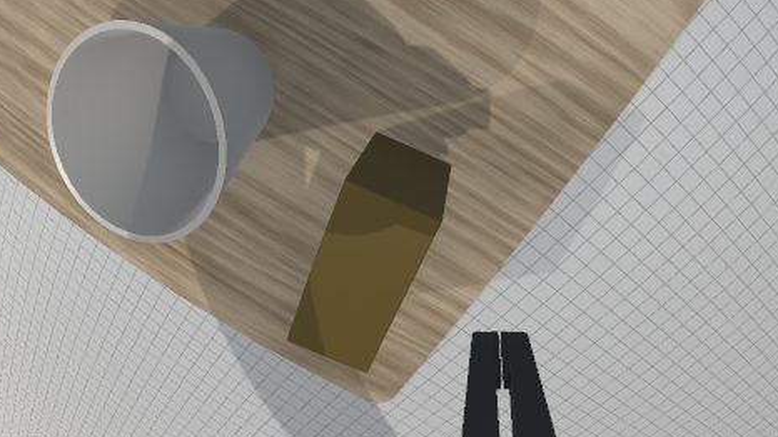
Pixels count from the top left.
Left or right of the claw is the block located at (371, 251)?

left

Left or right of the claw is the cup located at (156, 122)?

left

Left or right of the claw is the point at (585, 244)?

right

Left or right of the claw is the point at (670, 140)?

right

